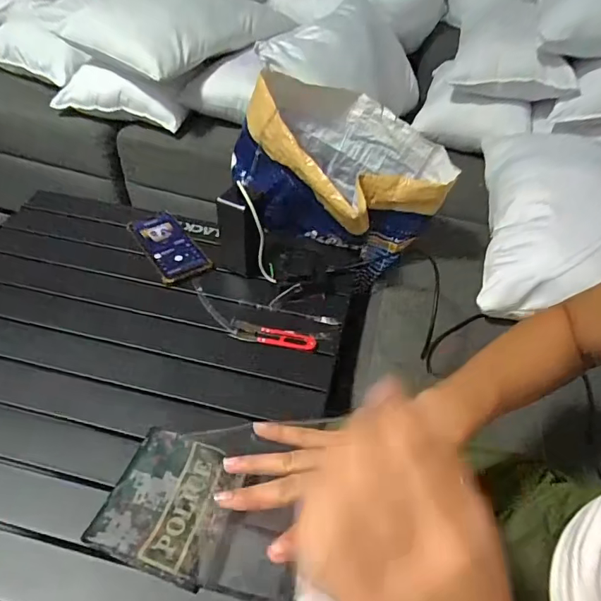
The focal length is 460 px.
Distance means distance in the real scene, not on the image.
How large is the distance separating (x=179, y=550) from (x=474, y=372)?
12.31 inches

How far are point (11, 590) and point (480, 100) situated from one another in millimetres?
1113

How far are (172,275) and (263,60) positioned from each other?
0.501m

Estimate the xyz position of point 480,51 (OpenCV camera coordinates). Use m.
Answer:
(0.364, -0.502, 0.935)

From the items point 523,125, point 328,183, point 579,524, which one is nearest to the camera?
point 579,524

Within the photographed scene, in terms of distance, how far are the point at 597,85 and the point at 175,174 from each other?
3.085ft

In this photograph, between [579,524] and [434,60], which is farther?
[434,60]

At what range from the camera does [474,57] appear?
937mm

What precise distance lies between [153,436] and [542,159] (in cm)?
80.4

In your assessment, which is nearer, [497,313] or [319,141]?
[497,313]

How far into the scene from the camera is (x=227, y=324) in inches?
25.61

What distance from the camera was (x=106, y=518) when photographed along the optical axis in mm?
447

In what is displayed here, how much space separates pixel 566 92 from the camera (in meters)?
0.949

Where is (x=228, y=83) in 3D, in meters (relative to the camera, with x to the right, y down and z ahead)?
(-0.168, -0.508, 1.086)

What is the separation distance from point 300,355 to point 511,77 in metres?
0.756

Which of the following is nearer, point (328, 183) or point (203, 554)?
point (203, 554)

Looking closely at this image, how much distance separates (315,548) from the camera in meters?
0.204

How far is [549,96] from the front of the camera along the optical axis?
978 mm

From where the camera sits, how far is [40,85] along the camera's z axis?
1222 mm

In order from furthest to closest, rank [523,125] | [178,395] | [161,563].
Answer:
1. [523,125]
2. [178,395]
3. [161,563]

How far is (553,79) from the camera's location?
3.067ft

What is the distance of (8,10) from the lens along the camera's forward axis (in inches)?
47.10

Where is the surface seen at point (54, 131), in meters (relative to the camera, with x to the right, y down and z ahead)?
(-0.635, -0.437, 1.197)
